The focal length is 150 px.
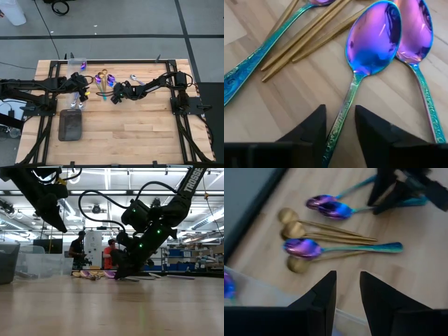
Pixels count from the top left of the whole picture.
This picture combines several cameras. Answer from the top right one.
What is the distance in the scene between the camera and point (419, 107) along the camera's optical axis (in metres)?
0.115

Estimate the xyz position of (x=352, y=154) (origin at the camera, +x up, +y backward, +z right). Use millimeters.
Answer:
(-46, -98, 11)

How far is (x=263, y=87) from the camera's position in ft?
0.380

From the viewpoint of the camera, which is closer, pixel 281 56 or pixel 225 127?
pixel 225 127

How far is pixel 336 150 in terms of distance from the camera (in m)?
0.099

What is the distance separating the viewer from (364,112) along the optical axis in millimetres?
93

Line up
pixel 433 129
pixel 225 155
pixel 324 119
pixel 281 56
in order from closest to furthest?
pixel 225 155
pixel 324 119
pixel 433 129
pixel 281 56

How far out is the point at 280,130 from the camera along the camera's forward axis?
10.2 centimetres

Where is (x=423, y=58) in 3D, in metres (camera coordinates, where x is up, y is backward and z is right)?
(0.022, -0.131, 0.074)

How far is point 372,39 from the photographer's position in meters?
0.116

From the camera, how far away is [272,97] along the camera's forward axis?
0.370ft

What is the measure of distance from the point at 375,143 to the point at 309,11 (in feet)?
0.468

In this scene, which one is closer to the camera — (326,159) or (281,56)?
(326,159)

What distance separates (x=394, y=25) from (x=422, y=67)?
0.046 meters

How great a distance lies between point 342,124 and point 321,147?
30mm

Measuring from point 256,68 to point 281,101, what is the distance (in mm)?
37

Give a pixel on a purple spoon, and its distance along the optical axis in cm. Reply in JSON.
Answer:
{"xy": [364, 61], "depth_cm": 12.0}

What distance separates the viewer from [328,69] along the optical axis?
0.127 m
